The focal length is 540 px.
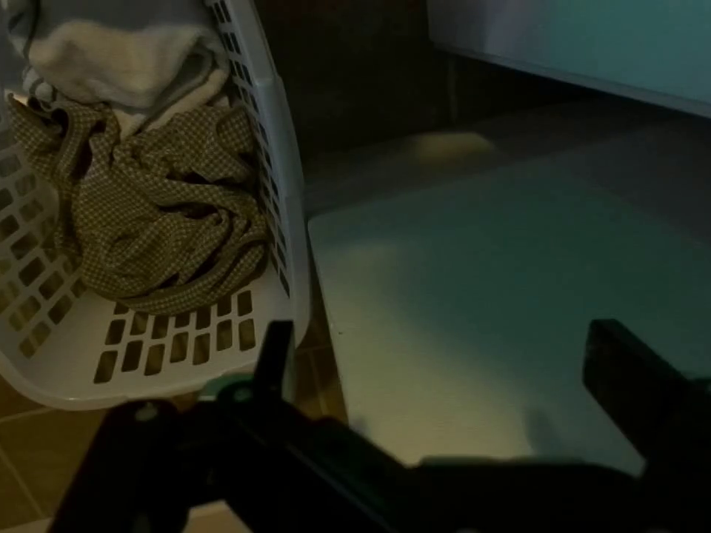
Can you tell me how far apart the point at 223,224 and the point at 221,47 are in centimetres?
22.5

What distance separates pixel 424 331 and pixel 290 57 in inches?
21.64

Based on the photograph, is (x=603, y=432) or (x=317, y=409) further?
(x=317, y=409)

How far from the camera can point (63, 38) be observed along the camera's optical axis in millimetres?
618

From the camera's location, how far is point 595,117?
28.92 inches

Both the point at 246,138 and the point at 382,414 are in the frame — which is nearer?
the point at 382,414

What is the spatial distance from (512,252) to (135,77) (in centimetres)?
48.6

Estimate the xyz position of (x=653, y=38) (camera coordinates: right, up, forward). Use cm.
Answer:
(20.6, 15.8, 38.4)

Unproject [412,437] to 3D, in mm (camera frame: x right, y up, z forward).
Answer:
(30, -92, 290)

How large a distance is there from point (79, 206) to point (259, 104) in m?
0.345

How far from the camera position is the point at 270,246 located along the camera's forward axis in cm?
76.9

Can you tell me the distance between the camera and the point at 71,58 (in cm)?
63.4

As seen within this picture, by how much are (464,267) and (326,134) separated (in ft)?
1.514

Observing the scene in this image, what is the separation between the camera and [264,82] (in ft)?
1.752

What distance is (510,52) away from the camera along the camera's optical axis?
57.7 centimetres

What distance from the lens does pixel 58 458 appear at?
3.353ft

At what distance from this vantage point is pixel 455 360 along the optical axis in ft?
1.108

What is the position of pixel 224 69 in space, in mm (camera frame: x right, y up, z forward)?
(-161, 241, 662)

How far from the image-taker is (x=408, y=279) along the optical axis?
441 millimetres

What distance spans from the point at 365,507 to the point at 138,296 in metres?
0.777

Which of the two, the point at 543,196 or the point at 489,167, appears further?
the point at 489,167

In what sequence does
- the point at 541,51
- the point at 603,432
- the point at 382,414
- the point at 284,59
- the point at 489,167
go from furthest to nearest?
the point at 284,59
the point at 489,167
the point at 541,51
the point at 382,414
the point at 603,432

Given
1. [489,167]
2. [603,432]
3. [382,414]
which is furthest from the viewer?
[489,167]
